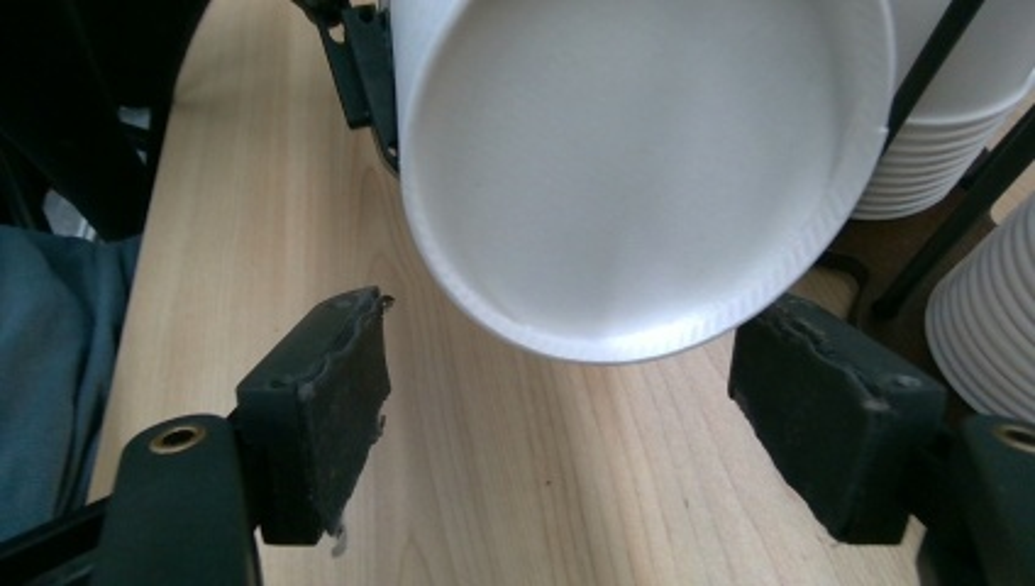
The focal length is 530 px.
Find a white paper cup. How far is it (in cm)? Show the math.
Pixel: (640, 140)
Edges: (401, 180), (865, 180)
Size in the image = 865 - 401 = 464 px
True size ≈ 5.9 cm
Distance from the camera = focal length * true size / size in the image = 530 * 5.9 / 464 = 6.7 cm
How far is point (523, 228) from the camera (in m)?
0.081
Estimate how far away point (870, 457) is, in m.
0.068
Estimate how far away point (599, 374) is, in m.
0.205
